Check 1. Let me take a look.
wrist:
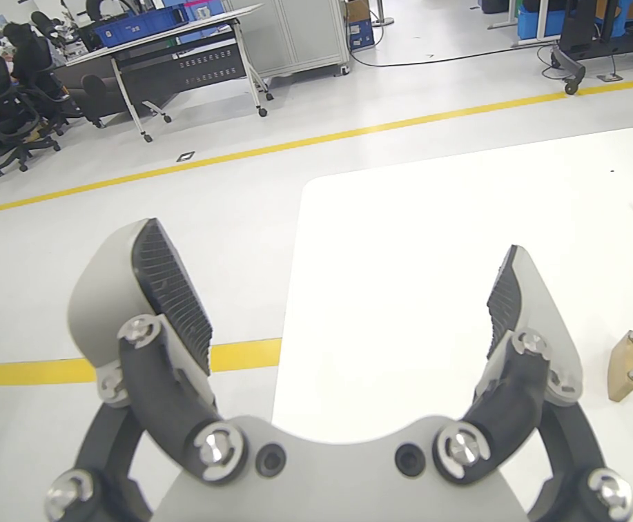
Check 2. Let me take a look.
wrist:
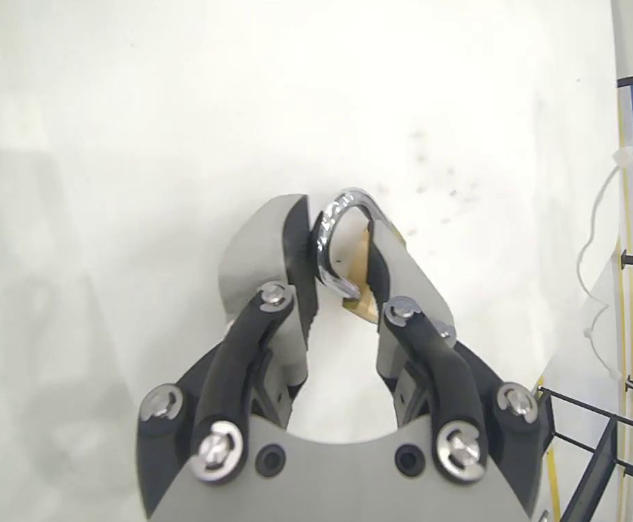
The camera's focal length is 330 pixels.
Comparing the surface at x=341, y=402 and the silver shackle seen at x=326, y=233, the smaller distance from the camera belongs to the silver shackle seen at x=326, y=233.
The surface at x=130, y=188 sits 0.11 m from the camera.
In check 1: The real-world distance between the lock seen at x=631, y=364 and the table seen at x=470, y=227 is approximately 0.20 m.
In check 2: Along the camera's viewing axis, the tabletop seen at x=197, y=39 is 0.11 m out.
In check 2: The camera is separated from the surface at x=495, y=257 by 0.24 m.
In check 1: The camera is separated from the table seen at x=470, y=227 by 0.37 m.
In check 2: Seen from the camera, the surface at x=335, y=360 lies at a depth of 0.17 m.
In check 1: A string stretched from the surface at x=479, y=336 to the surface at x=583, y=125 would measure 2.01 m.
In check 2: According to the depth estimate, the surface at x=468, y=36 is 0.18 m from the camera.
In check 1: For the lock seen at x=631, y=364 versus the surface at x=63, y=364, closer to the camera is the lock seen at x=631, y=364.
